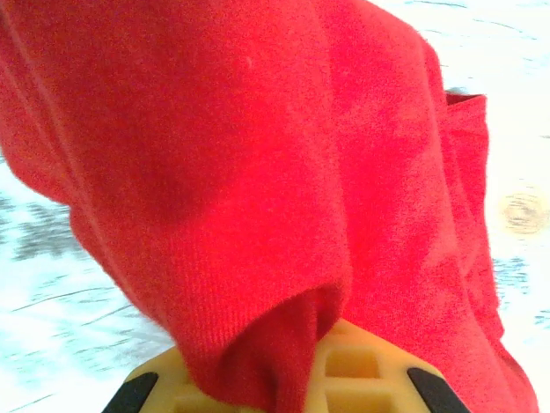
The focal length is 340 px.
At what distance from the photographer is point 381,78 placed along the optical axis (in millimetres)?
133

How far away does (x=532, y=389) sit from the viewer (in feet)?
0.539

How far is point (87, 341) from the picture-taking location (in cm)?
18.3

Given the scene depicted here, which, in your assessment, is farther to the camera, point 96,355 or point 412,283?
point 96,355

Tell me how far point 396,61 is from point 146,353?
0.187 meters

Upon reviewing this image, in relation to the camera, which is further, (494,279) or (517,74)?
(517,74)

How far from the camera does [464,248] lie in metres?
0.170

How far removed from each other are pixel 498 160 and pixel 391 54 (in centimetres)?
10.6

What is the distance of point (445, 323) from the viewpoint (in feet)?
0.458

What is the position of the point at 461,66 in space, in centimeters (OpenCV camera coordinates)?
(11.1, -8.3, 20.1)

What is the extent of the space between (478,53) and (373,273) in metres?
0.157

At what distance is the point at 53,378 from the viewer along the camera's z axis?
181 mm

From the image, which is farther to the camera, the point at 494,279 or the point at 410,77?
the point at 494,279

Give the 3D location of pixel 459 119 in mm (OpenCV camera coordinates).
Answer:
(97, -46, 178)

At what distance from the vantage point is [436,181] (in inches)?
5.89

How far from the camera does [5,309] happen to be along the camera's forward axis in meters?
0.185
